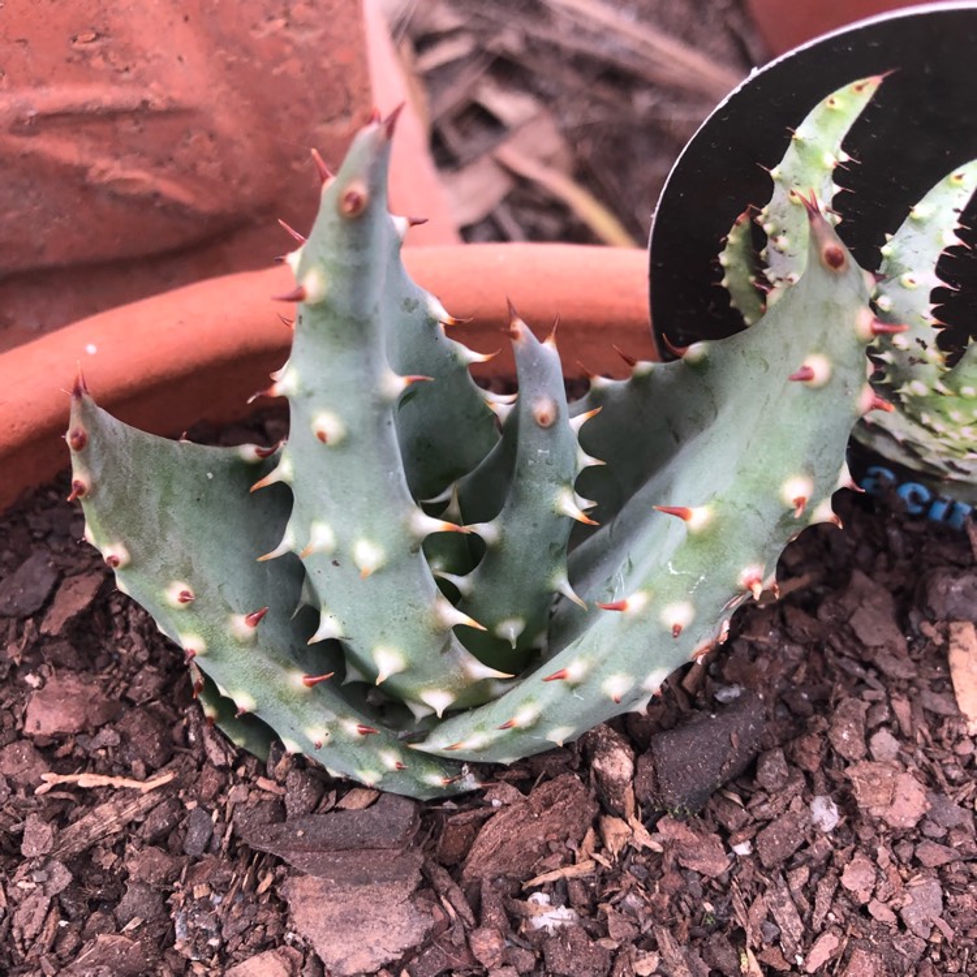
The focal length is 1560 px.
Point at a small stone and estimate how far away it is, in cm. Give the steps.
Position in the image: (68, 706)
Endpoints: (25, 714), (117, 701)
Apparent size = sqrt((117 - 25)^2 + (714 - 701)^2) = 93 px
Real size ≈ 1.6 cm
Depth = focal length * real size / apparent size = 1560 * 1.6 / 93 = 26.8 cm
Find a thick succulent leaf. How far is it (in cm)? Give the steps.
Position in the image: (364, 451)
Endpoints: (353, 143), (395, 696)
Apparent size = sqrt((395 - 353)^2 + (696 - 143)^2) = 555 px
Real size ≈ 7.3 cm
Depth = focal length * real size / apparent size = 1560 * 7.3 / 555 = 20.5 cm
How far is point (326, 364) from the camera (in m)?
0.196
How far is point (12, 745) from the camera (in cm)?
26.2
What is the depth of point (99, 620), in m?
0.278
